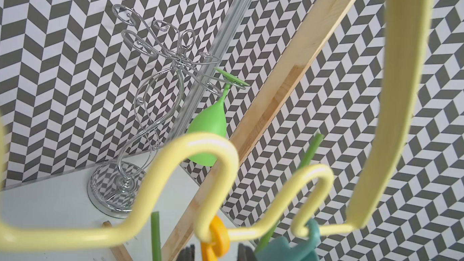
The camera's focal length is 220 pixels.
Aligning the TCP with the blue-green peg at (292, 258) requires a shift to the right.
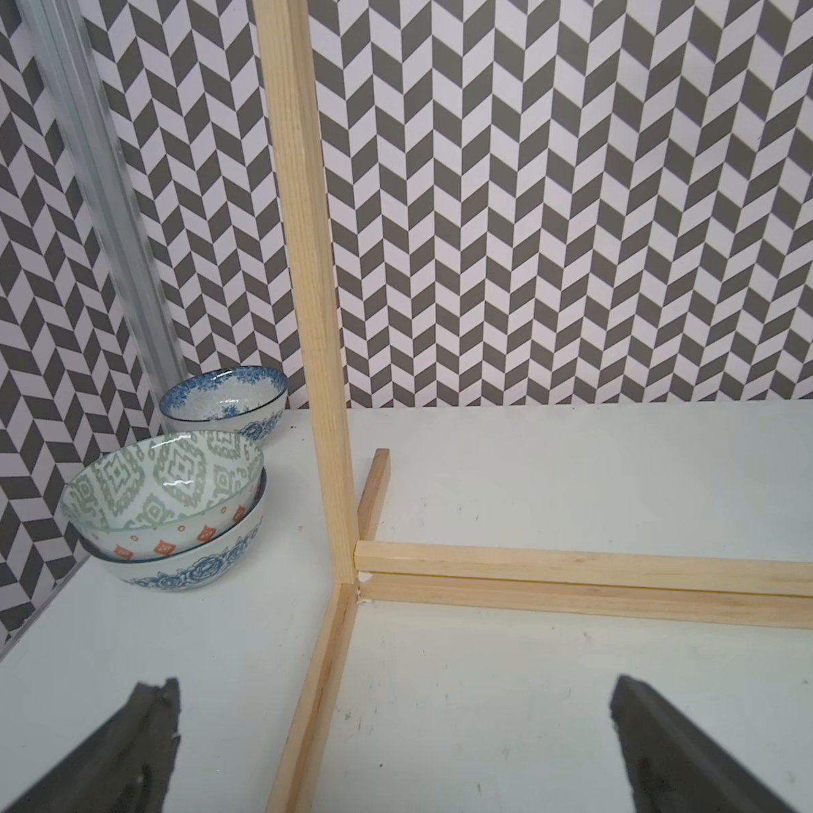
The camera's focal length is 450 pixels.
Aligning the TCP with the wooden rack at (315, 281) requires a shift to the left.
